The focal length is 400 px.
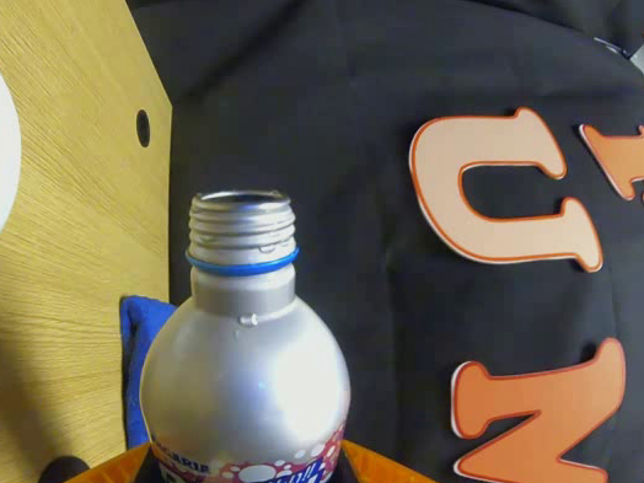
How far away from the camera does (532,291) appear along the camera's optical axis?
0.469 meters

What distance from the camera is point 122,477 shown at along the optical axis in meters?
0.092

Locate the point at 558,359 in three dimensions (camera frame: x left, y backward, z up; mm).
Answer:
(-325, -436, -163)

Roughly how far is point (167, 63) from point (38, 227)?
580mm

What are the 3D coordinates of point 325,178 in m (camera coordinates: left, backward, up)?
(-0.006, -0.531, 0.096)

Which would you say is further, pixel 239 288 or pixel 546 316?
pixel 546 316

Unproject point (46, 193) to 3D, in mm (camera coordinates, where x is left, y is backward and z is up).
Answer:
(189, -225, 43)

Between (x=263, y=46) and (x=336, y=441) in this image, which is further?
(x=263, y=46)

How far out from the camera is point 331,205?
20.09 inches

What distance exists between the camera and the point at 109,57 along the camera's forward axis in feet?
1.170

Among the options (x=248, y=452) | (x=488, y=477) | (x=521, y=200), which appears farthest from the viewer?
(x=521, y=200)

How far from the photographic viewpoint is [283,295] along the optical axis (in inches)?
3.71

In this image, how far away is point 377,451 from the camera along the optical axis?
1.306 feet

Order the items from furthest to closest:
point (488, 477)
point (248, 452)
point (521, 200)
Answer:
point (521, 200)
point (488, 477)
point (248, 452)

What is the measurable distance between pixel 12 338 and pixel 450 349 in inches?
17.27

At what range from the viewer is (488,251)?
1.604 feet

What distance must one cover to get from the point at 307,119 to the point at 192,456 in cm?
56.2

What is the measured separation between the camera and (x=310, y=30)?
661 millimetres

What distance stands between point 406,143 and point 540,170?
0.741 feet

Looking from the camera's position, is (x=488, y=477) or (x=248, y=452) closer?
(x=248, y=452)

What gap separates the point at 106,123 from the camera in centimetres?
34.1

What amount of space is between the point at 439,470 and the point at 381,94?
0.604 m

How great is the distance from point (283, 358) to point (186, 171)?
0.517 metres
